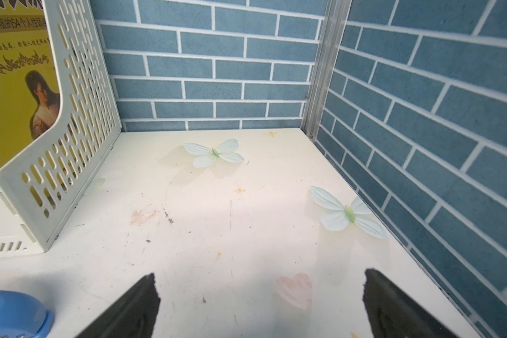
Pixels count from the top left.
Q1. How far forward is the small blue stapler located at column 2, row 317, measured from the fingertips along where the gripper points? Give it in cm.
A1. Approximately 1.7 cm.

Q2. In this wrist-cam shot, is the small blue stapler located at column 2, row 317 on the left or the right side of the fingers?
A2. Left.

Q3. Is moving up or moving down in the wrist cam view what aims the gripper at the small blue stapler located at column 2, row 317?
A3. Down.

